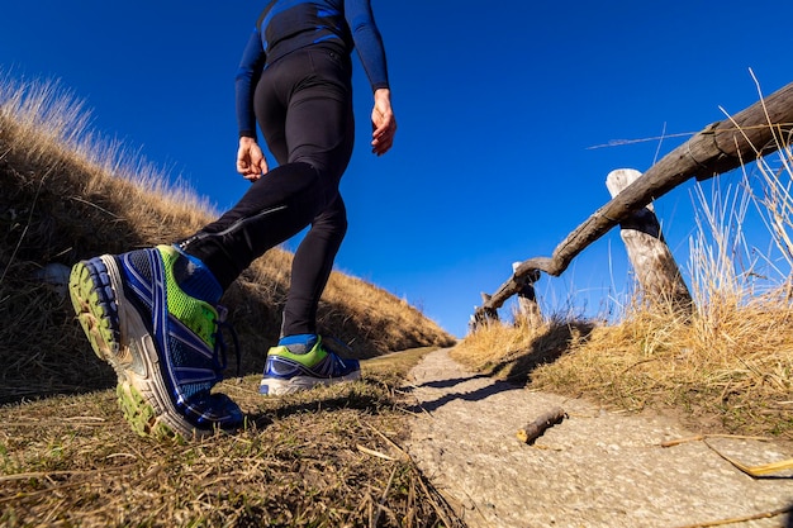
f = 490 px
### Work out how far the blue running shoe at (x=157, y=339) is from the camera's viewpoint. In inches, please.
25.1 in or so.

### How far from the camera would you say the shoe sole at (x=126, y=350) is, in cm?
I'd estimate 62.1 cm.

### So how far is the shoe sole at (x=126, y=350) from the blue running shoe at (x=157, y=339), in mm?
Around 38 mm, point to point.

